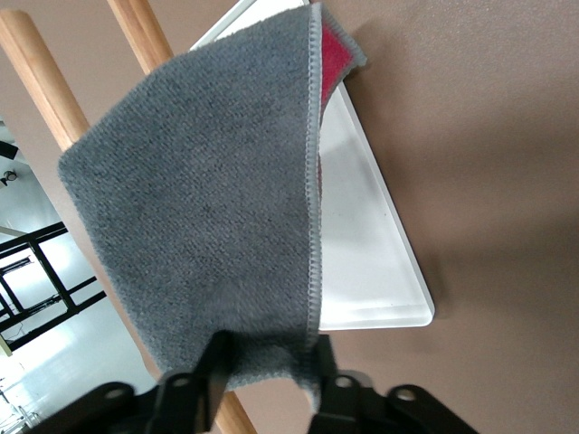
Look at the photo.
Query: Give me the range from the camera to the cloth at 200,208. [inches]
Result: 5.6 in
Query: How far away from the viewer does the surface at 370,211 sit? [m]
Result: 0.229 m
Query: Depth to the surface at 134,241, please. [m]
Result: 0.147 m
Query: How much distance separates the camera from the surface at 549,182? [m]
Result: 0.173 m
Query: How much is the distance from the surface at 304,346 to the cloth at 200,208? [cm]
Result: 6.9 cm
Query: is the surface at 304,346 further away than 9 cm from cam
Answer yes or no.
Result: yes
